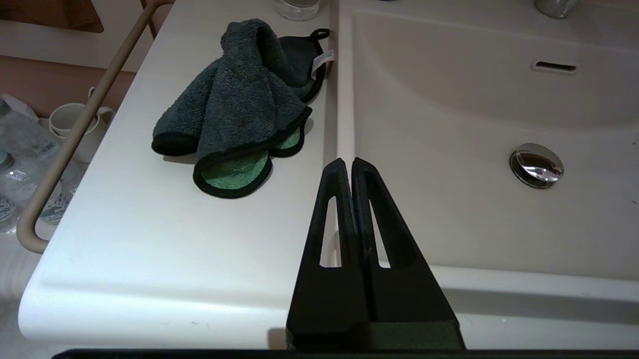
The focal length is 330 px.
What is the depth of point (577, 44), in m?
0.429
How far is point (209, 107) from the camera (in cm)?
29.2
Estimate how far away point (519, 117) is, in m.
0.472
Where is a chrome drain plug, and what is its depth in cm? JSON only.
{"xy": [535, 162], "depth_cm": 42.9}
